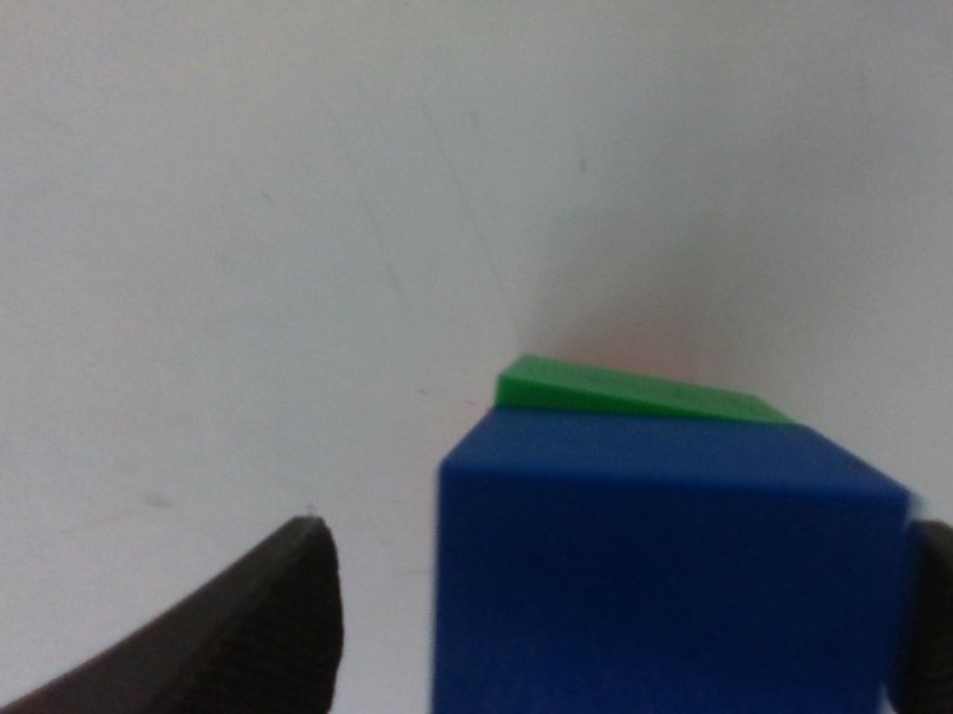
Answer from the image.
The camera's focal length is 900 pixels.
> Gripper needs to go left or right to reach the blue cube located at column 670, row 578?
Right.
